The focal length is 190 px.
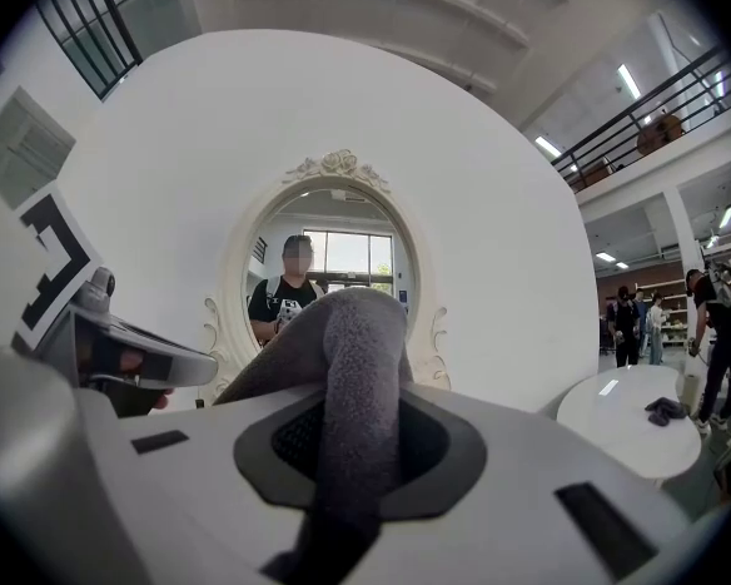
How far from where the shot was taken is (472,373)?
492 mm

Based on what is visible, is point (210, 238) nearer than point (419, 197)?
Yes

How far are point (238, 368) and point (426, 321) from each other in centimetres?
47.1

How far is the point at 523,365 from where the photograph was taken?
0.55 metres

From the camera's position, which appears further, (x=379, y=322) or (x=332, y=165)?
(x=332, y=165)

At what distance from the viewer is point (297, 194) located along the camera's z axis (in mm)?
493

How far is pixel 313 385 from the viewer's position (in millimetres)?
94

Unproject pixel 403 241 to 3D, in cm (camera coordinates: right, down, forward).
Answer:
(10.9, -14.7, 52.3)

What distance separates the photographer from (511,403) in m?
0.52

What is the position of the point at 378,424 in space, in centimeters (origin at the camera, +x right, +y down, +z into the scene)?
(0.5, 5.3, 6.8)

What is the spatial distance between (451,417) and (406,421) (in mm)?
21

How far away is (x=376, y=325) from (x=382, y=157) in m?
0.60

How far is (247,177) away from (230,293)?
31.9 centimetres

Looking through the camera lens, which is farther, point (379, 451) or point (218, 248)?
point (218, 248)

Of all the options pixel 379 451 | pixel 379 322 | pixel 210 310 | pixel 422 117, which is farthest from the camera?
pixel 422 117

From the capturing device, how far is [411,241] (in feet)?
1.63

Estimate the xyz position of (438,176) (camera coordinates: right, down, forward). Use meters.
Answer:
(0.247, -0.389, 0.550)

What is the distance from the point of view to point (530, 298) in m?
0.59

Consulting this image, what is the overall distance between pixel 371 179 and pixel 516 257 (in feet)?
1.94

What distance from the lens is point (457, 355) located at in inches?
19.08

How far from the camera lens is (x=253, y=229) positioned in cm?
43.1

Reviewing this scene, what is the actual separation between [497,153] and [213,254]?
1.21 meters

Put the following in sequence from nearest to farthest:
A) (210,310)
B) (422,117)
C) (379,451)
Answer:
(379,451) < (210,310) < (422,117)
